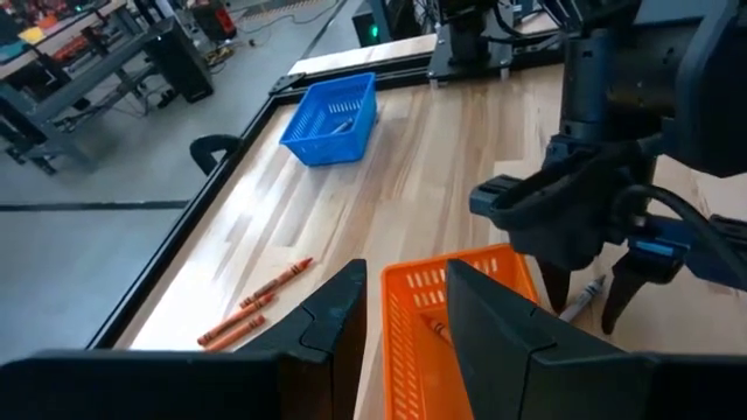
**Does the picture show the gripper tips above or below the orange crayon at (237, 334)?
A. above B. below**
A

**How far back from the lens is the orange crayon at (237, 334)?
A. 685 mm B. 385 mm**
B

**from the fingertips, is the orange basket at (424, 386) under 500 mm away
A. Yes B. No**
A

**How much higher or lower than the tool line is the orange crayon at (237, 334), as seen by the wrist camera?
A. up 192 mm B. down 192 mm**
B

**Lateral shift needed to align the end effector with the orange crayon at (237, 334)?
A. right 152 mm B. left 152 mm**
B

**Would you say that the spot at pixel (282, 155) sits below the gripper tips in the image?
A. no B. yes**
A

